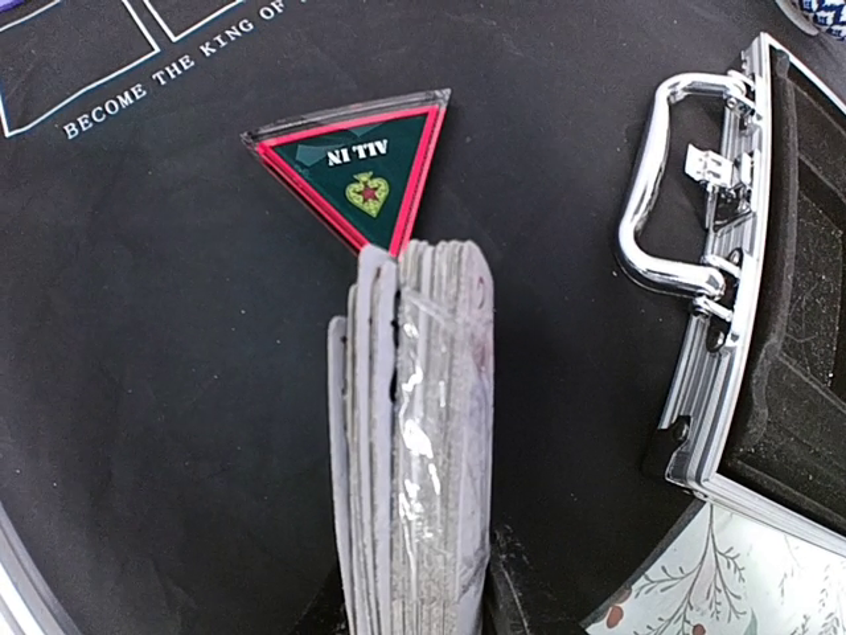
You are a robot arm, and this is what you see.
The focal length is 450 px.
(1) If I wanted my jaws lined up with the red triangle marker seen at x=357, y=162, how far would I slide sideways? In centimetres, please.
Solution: Left: 2.2 centimeters.
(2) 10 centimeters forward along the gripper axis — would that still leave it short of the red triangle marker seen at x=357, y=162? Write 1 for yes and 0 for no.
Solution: 0
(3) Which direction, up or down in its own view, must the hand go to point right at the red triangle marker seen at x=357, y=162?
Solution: Up.
